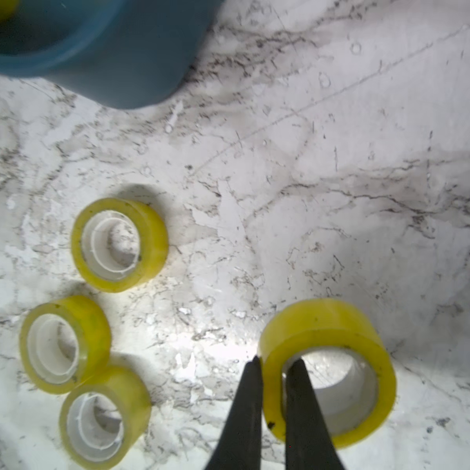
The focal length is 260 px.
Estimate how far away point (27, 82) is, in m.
0.17
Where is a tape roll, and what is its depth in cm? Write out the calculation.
Location: (111, 275)
Edges: (71, 245), (168, 245)
Span in pixels = 168 − 71 = 97 px
True span ≈ 5.2 cm
Distance = focal length × true span ÷ span in pixels = 260 × 5.2 ÷ 97 = 13.9 cm
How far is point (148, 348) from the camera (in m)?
0.16
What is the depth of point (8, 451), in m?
0.17
